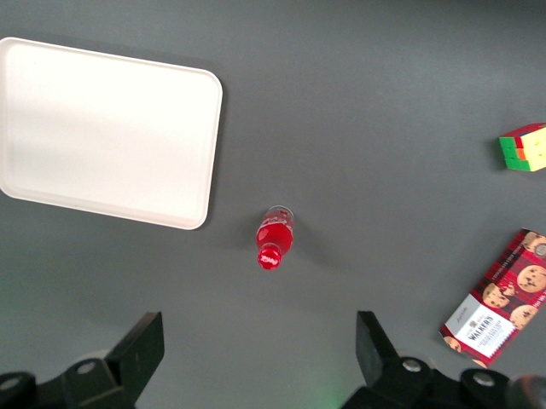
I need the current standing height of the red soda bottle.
18.5 centimeters.
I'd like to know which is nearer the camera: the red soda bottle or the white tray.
The red soda bottle.
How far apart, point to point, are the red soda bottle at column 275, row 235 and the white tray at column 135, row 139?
30.5 centimeters.
